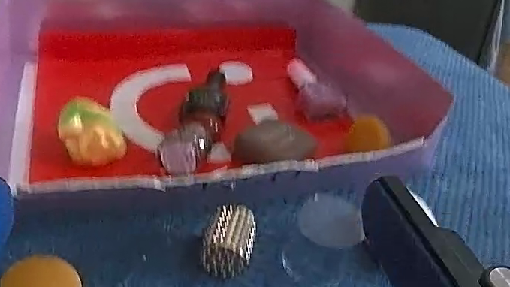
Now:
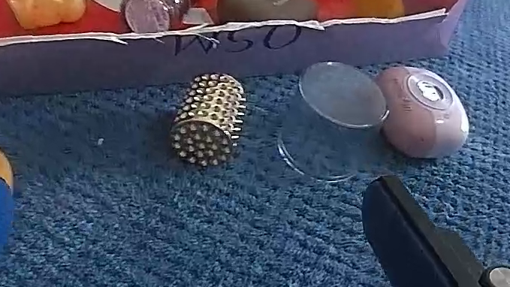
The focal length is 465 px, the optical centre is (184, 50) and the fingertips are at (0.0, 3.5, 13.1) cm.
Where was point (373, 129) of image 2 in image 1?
[357, 246]
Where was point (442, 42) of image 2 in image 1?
[424, 163]
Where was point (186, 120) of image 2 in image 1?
[210, 244]
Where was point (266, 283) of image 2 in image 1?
out of view
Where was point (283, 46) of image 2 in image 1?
[287, 181]
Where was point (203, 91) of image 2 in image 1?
[223, 219]
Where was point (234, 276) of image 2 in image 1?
out of view
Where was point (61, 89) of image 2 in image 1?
[112, 217]
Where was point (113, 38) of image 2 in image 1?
[156, 185]
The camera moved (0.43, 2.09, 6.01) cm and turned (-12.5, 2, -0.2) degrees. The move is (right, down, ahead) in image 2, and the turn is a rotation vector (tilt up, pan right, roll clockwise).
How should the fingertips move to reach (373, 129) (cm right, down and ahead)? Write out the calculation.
In image 1: (357, 246)
Lens distortion: too large to triangulate
Depth by eye ≈ 16.5 cm
Right of the camera ≈ 7.2 cm
Down from the camera ≈ 3.0 cm
Offset = (right, down, depth) - fingertips = (7.2, 3.0, 16.5) - (0.0, 3.5, 13.1) = (7.2, -0.5, 3.4) cm
Between the fingers? no
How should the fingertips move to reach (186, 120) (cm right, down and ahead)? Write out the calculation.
In image 1: (210, 244)
Lens distortion: too large to triangulate
Depth by eye ≈ 17.0 cm
Right of the camera = (x - centre x) · depth / focal length = (186 - 184) · 17.0 / 465 = 0.1 cm
Down from the camera = (y - centre y) · depth / focal length = (120 - 50) · 17.0 / 465 = 2.6 cm
Offset = (right, down, depth) - fingertips = (0.1, 2.6, 17.0) - (0.0, 3.5, 13.1) = (0.1, -0.9, 3.9) cm
Between the fingers? no
